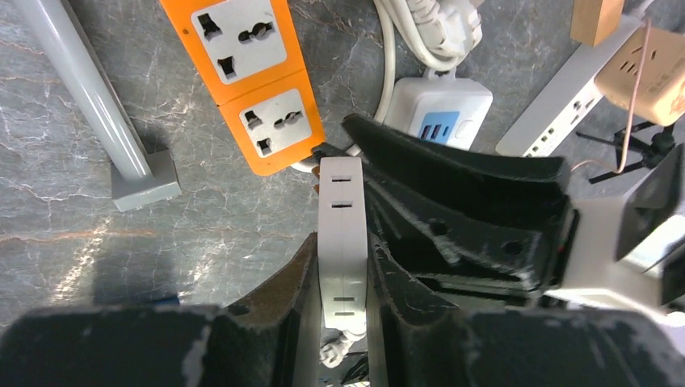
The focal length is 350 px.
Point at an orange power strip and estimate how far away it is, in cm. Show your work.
Position in the image: (236, 32)
Opposite edges: (209, 91), (298, 43)
Size in pixels = sqrt((298 - 209)^2 + (91 - 43)^2) = 101 px
True size: about 4.8 cm
Depth = focal length * true size / size in pixels = 350 * 4.8 / 101 = 16.6 cm
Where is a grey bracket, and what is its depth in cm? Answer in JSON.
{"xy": [146, 185], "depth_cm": 18.1}
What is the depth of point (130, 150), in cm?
16.9
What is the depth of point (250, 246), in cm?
29.2
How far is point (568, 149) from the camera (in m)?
0.461
